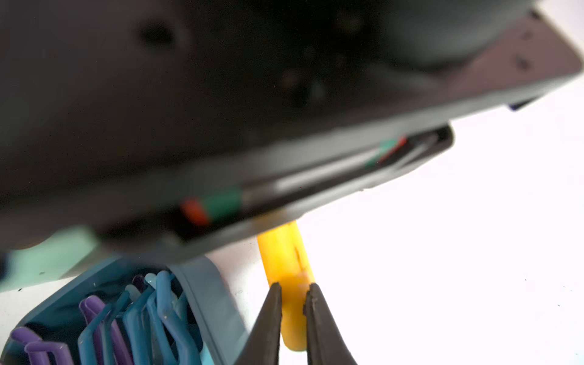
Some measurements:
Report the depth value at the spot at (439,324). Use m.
~0.168m
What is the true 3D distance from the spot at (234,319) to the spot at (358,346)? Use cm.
~10.9cm
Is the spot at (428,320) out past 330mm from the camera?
No
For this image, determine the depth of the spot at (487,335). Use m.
~0.162m
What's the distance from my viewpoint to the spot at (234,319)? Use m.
~0.178m
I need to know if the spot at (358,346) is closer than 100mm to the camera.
No
